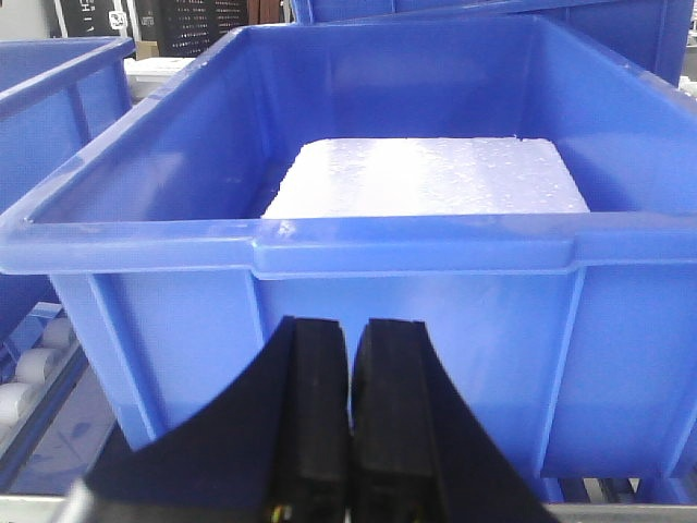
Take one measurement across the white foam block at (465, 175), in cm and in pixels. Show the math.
Physical span ≈ 23.7 cm
Edge pixels: (285, 179), (569, 173)
Span in the image = √((569 - 285)² + (179 - 173)²) = 284 px
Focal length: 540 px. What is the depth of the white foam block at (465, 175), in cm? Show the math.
Distance = focal length · physical span / span in the image = 540 · 23.7 / 284 = 45.1 cm
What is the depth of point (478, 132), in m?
0.65
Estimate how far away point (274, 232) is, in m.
0.21
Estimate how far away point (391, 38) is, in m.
0.61
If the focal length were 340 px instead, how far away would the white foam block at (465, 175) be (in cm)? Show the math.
Distance = focal length · physical span / span in the image = 340 · 23.7 / 284 = 28.4 cm
